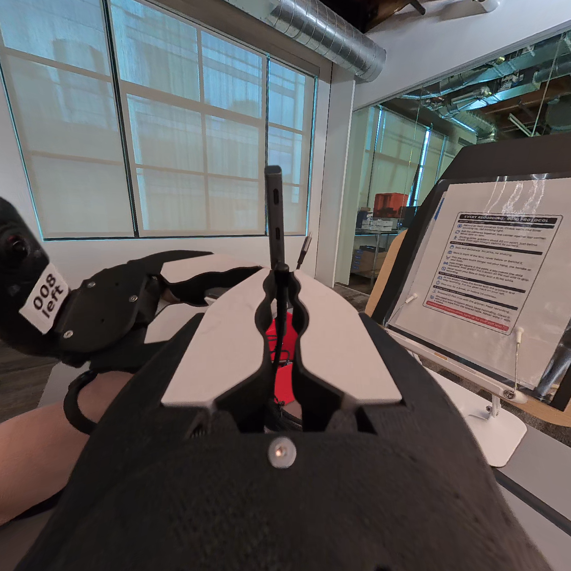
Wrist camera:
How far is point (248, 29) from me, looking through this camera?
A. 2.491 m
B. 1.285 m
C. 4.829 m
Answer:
A
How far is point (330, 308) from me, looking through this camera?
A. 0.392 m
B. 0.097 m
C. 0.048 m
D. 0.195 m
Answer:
B
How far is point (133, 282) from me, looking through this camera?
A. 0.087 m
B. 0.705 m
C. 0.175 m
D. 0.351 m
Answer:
C
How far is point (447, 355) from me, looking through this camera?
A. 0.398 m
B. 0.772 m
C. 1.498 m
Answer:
A
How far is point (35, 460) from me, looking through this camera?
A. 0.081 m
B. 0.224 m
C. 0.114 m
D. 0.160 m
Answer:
B
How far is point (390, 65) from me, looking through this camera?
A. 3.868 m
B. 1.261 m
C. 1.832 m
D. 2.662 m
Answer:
D
